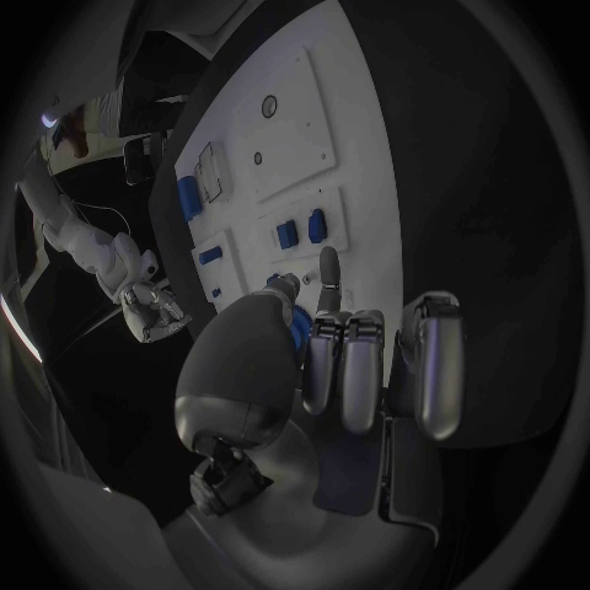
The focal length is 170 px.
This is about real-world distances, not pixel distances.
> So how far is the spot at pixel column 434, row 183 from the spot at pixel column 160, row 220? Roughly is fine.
Roughly 67 cm.
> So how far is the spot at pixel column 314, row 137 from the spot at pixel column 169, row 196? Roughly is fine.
Roughly 43 cm.
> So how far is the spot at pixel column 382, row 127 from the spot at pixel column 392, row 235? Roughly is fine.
Roughly 8 cm.
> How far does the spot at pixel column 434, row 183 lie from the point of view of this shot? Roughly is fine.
Roughly 11 cm.
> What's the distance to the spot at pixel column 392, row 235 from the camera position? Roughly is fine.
Roughly 14 cm.
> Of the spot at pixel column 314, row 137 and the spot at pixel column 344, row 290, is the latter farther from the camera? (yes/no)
Yes.
